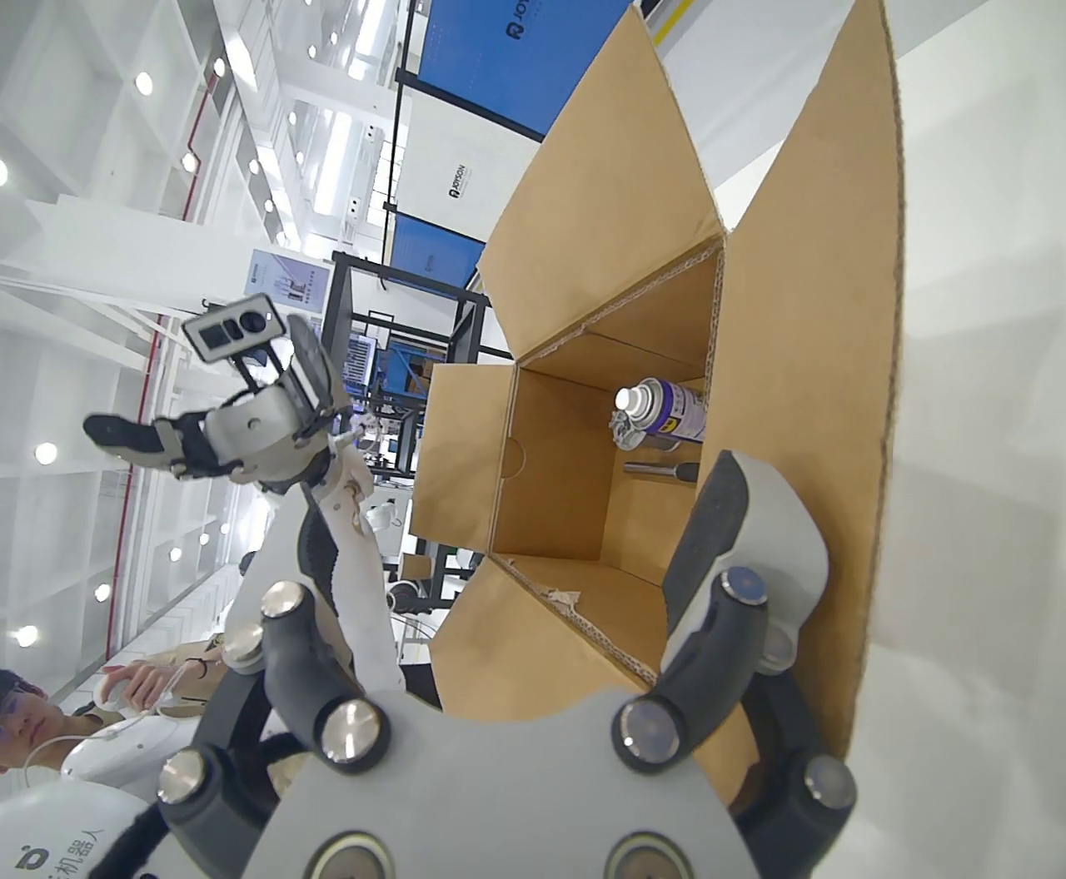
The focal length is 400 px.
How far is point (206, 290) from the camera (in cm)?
316.0
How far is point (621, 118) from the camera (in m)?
0.215
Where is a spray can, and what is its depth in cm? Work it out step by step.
Pixel: (660, 407)
Opposite edges: (656, 435), (666, 381)
Size in the image = sqrt((666 - 656)**2 + (435 - 381)**2) = 55 px
Physical size ~ 4.6 cm
Distance from the camera = focal length * physical size / size in the image = 400 * 4.6 / 55 = 33.5 cm
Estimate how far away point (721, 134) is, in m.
1.286
